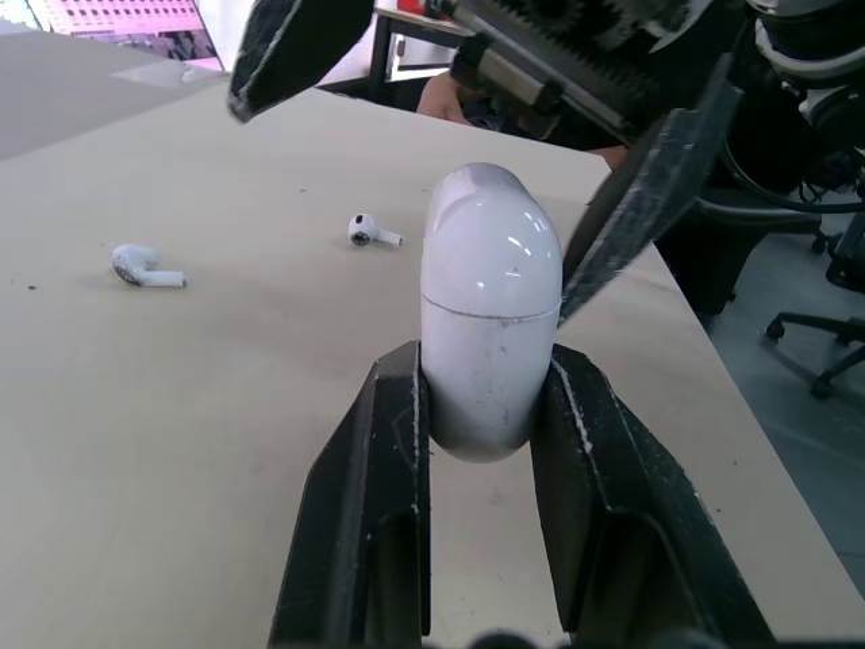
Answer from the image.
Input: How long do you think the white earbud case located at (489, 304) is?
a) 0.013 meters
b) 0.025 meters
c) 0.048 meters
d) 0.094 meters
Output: c
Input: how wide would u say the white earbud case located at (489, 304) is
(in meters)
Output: 0.020 meters.
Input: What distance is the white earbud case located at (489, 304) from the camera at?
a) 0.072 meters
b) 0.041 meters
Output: a
